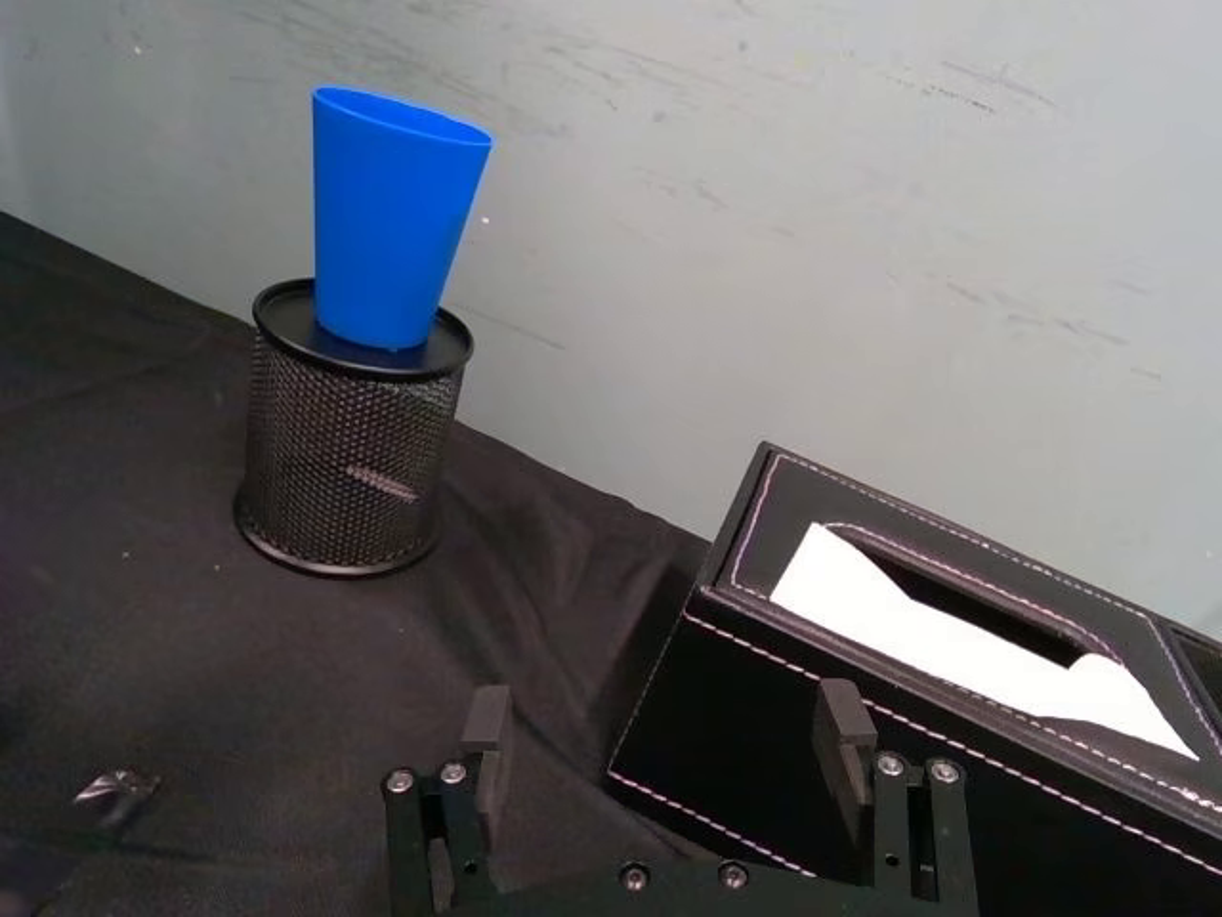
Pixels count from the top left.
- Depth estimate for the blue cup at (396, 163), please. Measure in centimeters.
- 24.7 centimeters
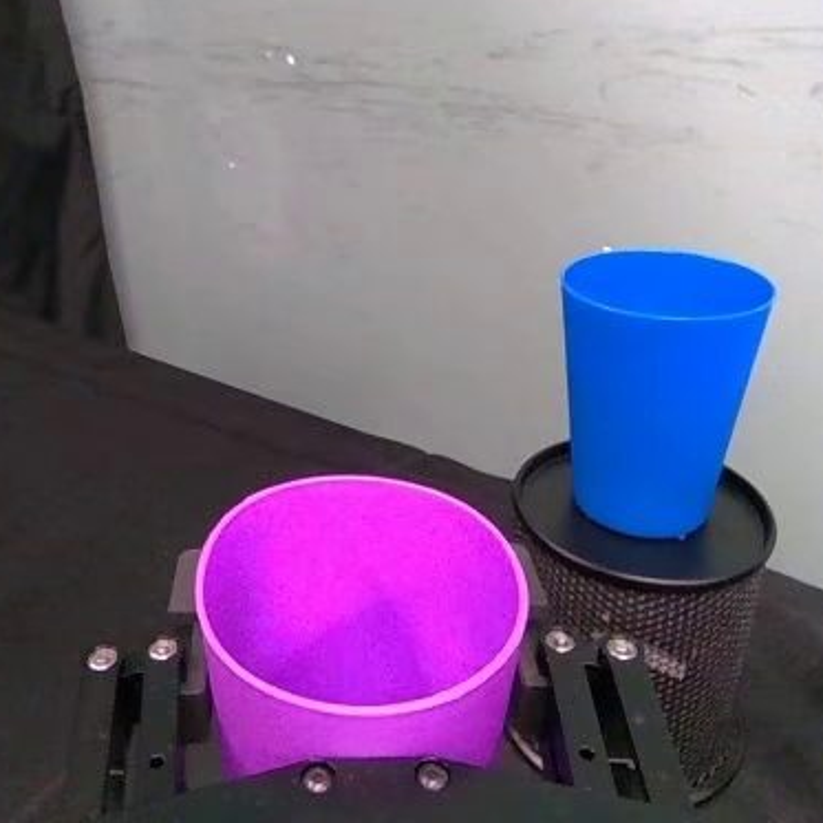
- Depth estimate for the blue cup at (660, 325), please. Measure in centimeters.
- 24.9 centimeters
